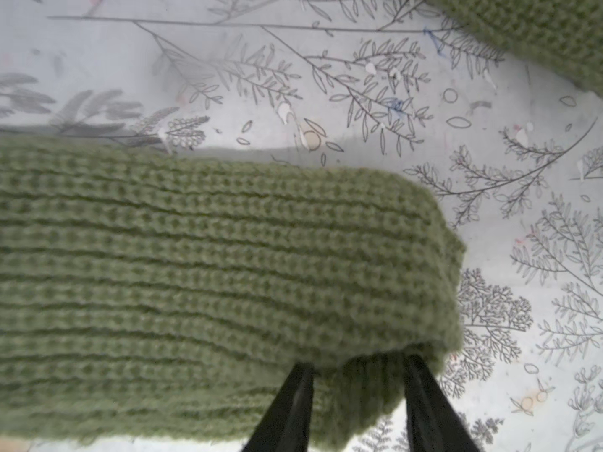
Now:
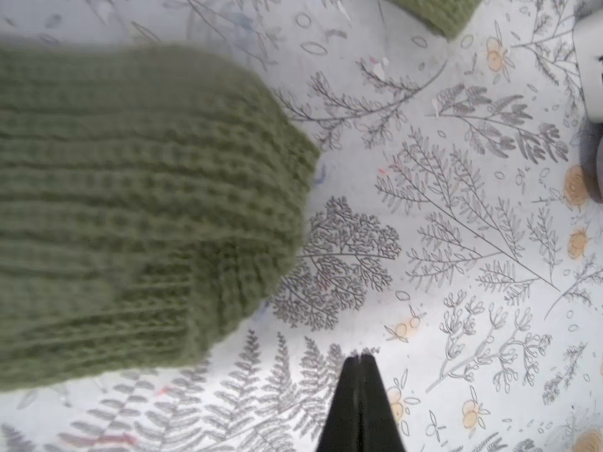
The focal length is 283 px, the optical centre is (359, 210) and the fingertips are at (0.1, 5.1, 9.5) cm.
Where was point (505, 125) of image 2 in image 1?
out of view
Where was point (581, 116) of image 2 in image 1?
out of view
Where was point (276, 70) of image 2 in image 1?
[422, 148]
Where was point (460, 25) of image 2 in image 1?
out of view
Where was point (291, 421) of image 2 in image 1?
out of view
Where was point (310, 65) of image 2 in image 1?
[454, 140]
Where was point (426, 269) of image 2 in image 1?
[558, 342]
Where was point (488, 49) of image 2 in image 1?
out of view
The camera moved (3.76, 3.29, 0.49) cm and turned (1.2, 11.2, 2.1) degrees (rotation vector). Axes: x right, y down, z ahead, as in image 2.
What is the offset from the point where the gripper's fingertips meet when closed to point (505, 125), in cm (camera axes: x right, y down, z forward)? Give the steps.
In image 1: out of view, so can't triangulate
Estimated depth ≈ 17.0 cm
Right of the camera ≈ 8.8 cm
Down from the camera ≈ -4.8 cm
From the fingertips = (right, down, depth) − fingertips = (8.8, -4.8, 17.0) − (0.1, 5.1, 9.5) = (8.7, -9.9, 7.5) cm
Between the fingers? no
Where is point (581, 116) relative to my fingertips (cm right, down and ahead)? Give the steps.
In image 1: out of view, so can't triangulate
Estimated depth ≈ 19.5 cm
Right of the camera ≈ 15.4 cm
Down from the camera ≈ -6.1 cm
From the fingertips = (right, down, depth) − fingertips = (15.4, -6.1, 19.5) − (0.1, 5.1, 9.5) = (15.3, -11.2, 10.0) cm
Between the fingers? no
